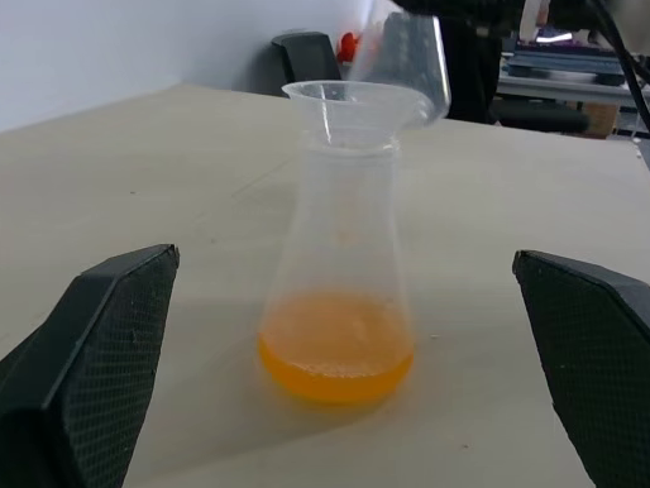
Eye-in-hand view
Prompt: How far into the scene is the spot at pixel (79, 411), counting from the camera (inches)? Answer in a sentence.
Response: The depth of the spot at pixel (79, 411) is 2.4 inches.

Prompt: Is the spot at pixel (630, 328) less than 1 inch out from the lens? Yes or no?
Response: no

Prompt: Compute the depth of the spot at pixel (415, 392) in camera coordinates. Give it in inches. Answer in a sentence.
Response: The camera sees the spot at pixel (415, 392) at a depth of 10.3 inches.

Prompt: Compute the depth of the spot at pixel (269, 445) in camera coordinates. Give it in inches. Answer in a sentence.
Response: Seen from the camera, the spot at pixel (269, 445) lies at a depth of 9.0 inches.

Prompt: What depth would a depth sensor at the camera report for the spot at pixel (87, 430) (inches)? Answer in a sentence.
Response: Seen from the camera, the spot at pixel (87, 430) lies at a depth of 2.5 inches.

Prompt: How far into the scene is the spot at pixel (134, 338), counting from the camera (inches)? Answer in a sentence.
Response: The depth of the spot at pixel (134, 338) is 3.0 inches.

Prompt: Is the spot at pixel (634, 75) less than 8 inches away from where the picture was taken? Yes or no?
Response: no

